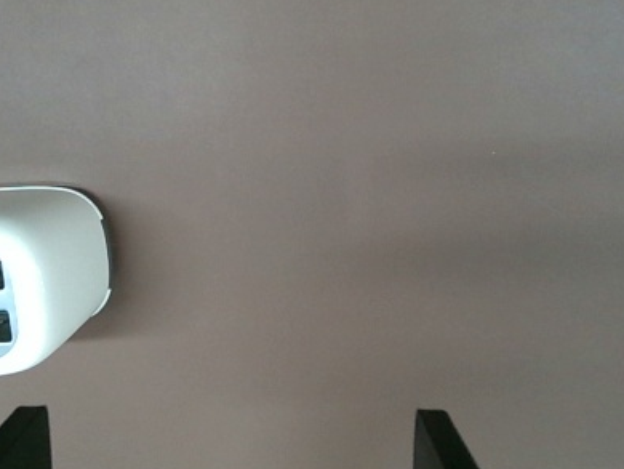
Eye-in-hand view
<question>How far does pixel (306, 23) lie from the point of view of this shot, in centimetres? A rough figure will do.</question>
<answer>56</answer>
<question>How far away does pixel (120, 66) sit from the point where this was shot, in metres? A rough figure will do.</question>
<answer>0.57</answer>
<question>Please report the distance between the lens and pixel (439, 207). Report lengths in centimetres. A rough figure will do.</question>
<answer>60</answer>
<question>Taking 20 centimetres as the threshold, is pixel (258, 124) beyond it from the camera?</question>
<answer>Yes</answer>
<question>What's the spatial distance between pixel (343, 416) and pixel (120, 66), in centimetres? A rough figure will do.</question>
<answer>41</answer>
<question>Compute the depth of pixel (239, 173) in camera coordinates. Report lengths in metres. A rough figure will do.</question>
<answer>0.59</answer>
